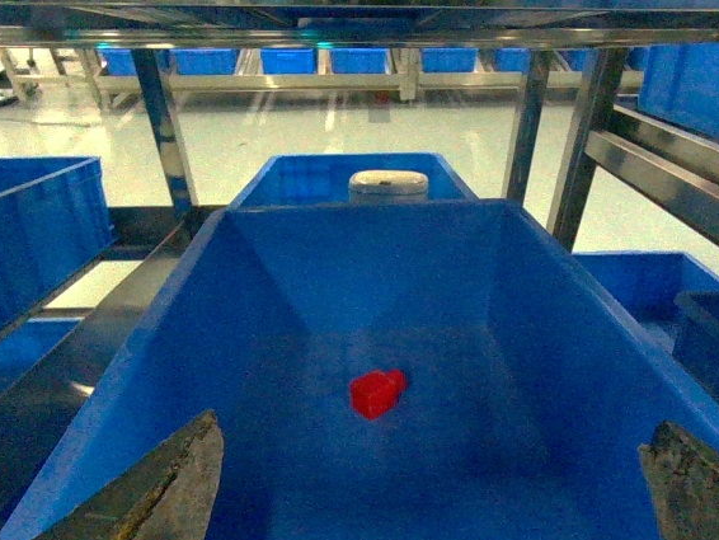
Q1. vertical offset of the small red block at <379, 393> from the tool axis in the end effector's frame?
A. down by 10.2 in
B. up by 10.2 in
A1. A. down by 10.2 in

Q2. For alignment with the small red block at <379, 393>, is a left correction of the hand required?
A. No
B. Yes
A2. B. Yes

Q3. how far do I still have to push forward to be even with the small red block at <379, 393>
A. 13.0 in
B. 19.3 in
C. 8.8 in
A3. A. 13.0 in

